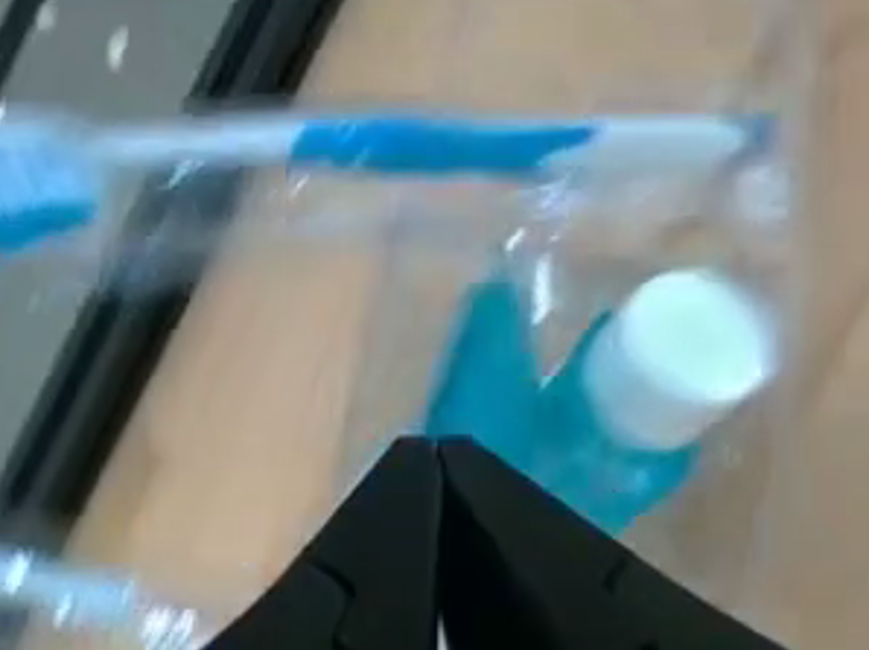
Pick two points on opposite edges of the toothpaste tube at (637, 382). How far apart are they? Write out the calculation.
Physical size ≈ 2.3 cm
Edges: (584, 341), (703, 435)
Size in pixels = √((703 − 584)² + (435 − 341)²) = 152 px
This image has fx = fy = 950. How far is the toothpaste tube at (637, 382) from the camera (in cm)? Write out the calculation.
Depth = focal length × physical size ÷ size in pixels = 950 × 2.3 ÷ 152 = 14.4 cm
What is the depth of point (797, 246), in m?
0.208
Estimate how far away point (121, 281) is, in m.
0.271
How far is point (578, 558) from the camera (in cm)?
7.5
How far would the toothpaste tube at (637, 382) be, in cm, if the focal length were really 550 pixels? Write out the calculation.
Depth = focal length × physical size ÷ size in pixels = 550 × 2.3 ÷ 152 = 8.3 cm
